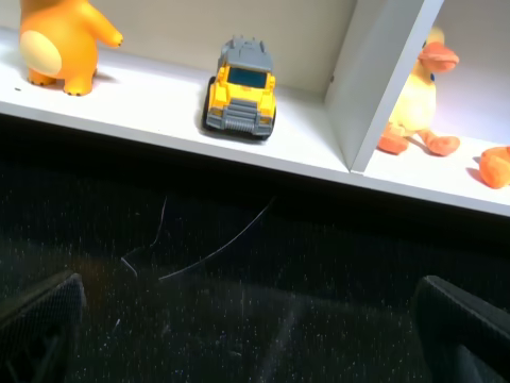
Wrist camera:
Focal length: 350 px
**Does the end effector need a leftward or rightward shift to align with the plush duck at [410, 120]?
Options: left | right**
right

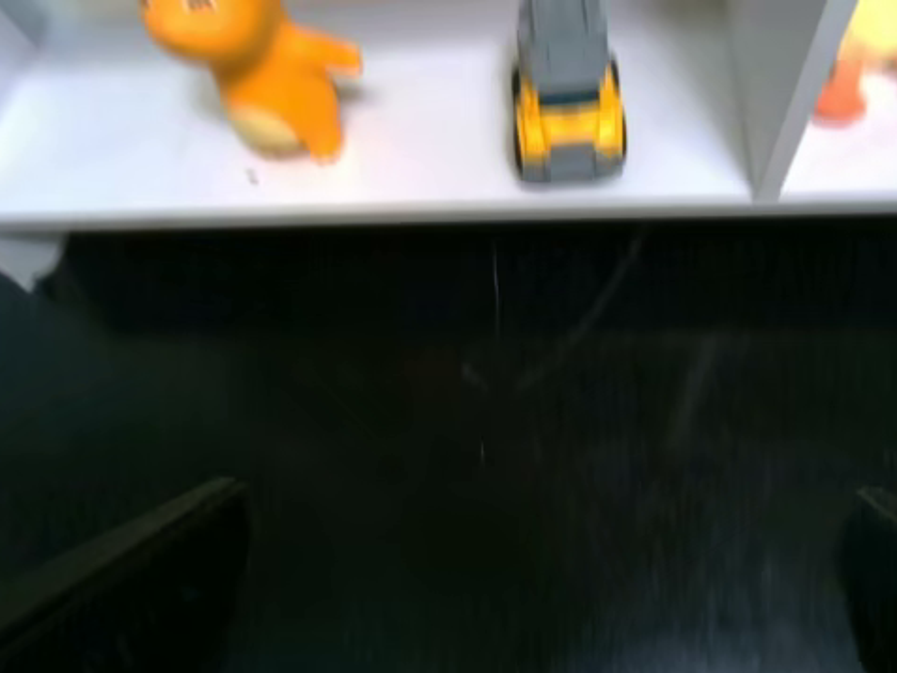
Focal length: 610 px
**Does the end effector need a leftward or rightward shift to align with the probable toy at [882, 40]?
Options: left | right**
right

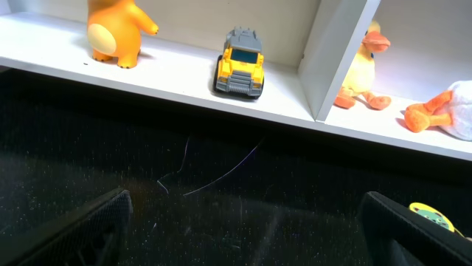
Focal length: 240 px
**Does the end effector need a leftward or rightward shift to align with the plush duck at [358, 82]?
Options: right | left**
right

